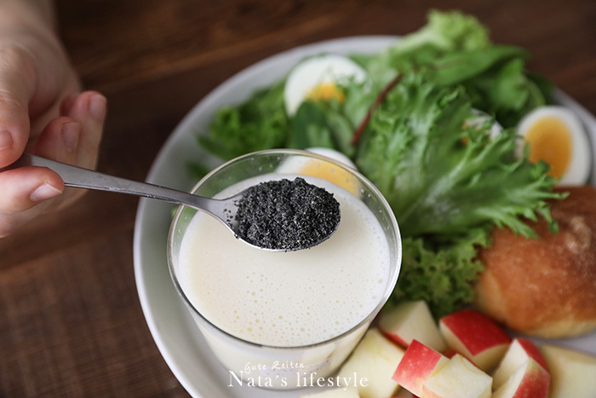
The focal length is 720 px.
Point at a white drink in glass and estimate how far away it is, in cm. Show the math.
Location: (284, 291)
Edge pixels: (192, 310), (395, 271)
Span in pixels = √((395 - 192)² + (310 - 271)²) = 207 px
Real span ≈ 6.9 cm
Distance from the camera = focal length × real span / span in pixels = 720 × 6.9 / 207 = 24.0 cm
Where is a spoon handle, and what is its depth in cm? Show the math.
Location: (111, 182)
Edge pixels: (14, 162), (210, 204)
Span in pixels = √((210 - 14)² + (204 - 162)²) = 200 px
Real span ≈ 6.5 cm
Distance from the camera = focal length × real span / span in pixels = 720 × 6.5 / 200 = 23.4 cm
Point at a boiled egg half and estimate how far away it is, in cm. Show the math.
Location: (320, 80)
Edge pixels: (283, 95), (358, 65)
Span in pixels = √((358 - 283)² + (95 - 65)²) = 81 px
Real span ≈ 3.8 cm
Distance from the camera = focal length × real span / span in pixels = 720 × 3.8 / 81 = 33.8 cm
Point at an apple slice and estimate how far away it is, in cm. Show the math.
Location: (475, 337)
Edge pixels: (443, 317), (502, 354)
Span in pixels = √((502 - 443)² + (354 - 317)²) = 70 px
Real span ≈ 2.7 cm
Distance from the camera = focal length × real span / span in pixels = 720 × 2.7 / 70 = 27.8 cm
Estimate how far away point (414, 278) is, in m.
0.287
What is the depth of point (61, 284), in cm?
28.6
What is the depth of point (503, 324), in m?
0.289
